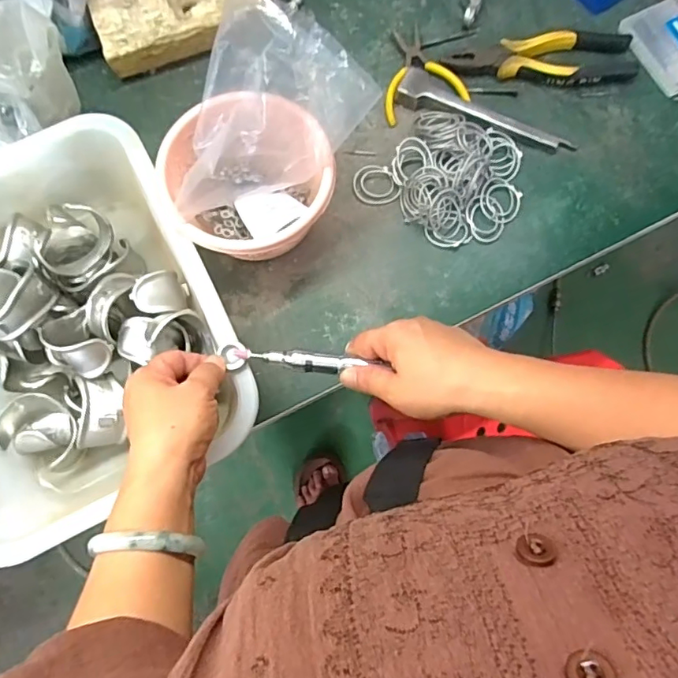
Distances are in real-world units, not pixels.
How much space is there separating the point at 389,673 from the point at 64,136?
49.8cm

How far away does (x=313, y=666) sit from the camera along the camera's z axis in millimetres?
162

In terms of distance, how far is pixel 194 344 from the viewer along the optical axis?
474mm

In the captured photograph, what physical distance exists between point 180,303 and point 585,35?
1.679 ft

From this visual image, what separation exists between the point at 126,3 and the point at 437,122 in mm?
339

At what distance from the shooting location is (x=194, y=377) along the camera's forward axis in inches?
14.74

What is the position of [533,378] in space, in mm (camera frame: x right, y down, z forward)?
(115, 23, 316)

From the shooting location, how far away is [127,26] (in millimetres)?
547

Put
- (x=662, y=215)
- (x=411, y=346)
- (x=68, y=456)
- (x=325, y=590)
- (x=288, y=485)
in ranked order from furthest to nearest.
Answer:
(x=288, y=485) → (x=662, y=215) → (x=68, y=456) → (x=411, y=346) → (x=325, y=590)

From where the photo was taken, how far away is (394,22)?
582 millimetres

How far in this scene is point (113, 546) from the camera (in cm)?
30.7

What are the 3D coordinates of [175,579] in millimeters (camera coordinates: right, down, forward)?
(-96, 141, 314)

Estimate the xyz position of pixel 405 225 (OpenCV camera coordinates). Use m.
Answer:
(0.066, -0.112, 0.528)

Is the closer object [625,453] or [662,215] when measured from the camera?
[625,453]

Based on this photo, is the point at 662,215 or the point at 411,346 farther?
the point at 662,215

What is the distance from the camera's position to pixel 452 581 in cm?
17.5

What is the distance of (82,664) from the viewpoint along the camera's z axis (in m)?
0.26

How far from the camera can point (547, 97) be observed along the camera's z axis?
1.839 feet

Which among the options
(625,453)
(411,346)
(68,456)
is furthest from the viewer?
(68,456)

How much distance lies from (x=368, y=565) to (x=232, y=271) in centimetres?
38.3

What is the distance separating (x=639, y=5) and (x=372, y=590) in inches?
26.28

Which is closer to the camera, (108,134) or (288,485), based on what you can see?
(108,134)
